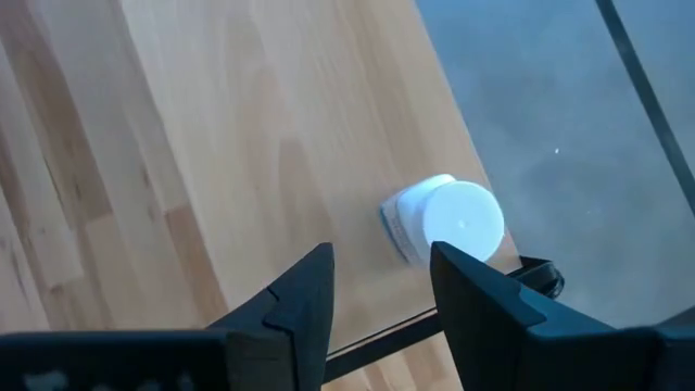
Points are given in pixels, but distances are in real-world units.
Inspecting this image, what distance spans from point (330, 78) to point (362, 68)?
0.078 feet

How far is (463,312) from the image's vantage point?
82 mm

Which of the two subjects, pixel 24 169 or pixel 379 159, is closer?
pixel 379 159

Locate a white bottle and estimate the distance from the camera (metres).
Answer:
[447,221], 0.157 metres

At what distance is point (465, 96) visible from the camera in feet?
4.286

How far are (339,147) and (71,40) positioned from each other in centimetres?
34.0

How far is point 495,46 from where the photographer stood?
1.348 m

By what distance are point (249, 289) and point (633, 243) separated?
1583mm

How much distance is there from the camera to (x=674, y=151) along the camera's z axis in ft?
4.576

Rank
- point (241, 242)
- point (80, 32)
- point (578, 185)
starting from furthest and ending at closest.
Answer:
1. point (578, 185)
2. point (80, 32)
3. point (241, 242)

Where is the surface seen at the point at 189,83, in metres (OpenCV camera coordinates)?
(-0.110, -0.075, 0.234)

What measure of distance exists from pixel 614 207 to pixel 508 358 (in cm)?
159.5

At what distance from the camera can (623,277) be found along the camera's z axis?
130.5 centimetres

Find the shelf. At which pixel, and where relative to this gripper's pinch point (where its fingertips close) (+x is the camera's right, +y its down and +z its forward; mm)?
[217,141], offset (-101, -54, 123)

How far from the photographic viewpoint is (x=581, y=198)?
132.0cm

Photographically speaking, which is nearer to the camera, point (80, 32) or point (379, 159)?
point (379, 159)

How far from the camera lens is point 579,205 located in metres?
1.315

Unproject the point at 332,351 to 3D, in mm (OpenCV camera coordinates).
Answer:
(-14, 101, 228)

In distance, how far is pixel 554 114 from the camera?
134.7cm
